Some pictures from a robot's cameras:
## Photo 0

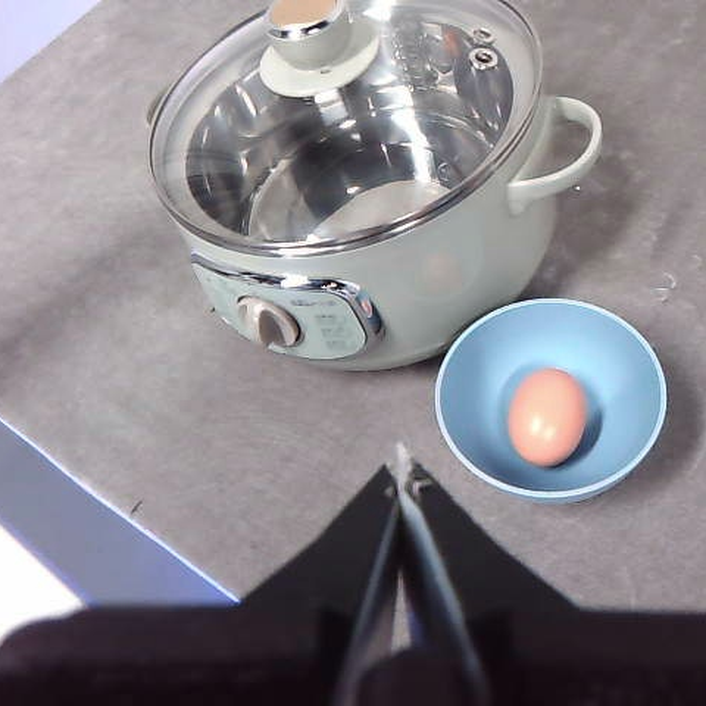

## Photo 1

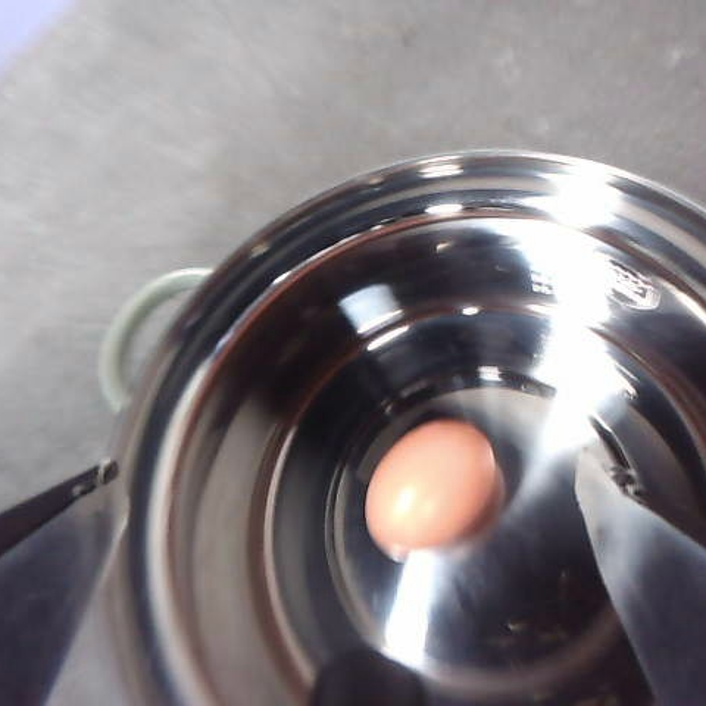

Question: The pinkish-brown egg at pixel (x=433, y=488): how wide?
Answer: 5.6 cm.

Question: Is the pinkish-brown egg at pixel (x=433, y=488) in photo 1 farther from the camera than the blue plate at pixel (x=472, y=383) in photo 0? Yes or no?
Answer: No.

